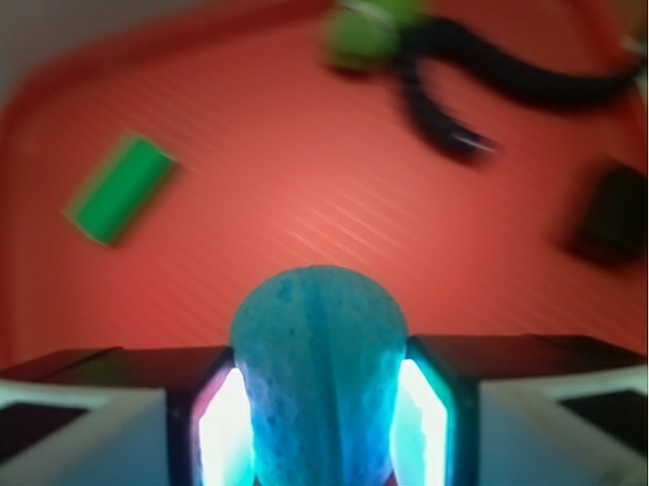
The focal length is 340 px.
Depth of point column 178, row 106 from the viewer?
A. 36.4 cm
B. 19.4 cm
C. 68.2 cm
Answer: B.
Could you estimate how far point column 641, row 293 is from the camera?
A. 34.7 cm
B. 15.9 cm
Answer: B.
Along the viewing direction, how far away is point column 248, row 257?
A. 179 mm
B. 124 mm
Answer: A.
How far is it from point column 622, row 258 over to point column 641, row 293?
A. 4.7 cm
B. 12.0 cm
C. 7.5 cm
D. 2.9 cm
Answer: D.
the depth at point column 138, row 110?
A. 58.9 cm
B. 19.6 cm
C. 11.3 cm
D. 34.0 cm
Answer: B.
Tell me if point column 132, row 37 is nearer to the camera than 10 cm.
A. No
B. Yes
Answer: A.
